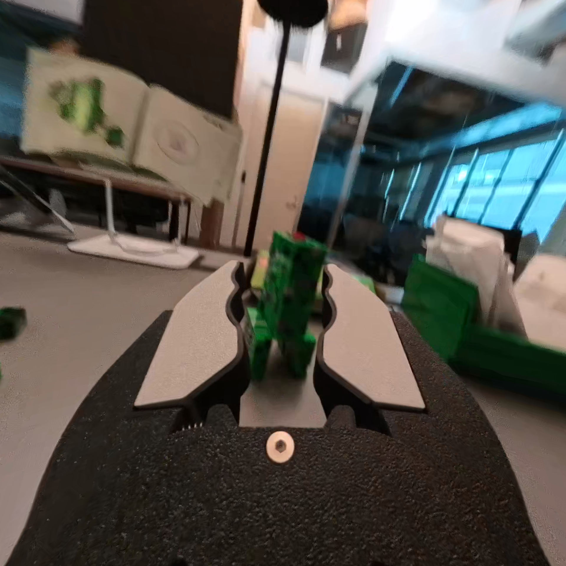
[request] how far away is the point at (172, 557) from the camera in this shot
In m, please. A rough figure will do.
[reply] Looks like 0.04 m.
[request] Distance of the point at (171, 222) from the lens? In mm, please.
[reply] That's 2008 mm.
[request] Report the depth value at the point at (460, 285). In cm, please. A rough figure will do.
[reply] The point at (460, 285) sits about 34 cm away.
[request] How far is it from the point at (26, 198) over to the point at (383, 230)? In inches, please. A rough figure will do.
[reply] Around 150 in.
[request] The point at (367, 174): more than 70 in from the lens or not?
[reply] yes
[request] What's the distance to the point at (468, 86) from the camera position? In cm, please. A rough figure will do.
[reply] It's 316 cm away.
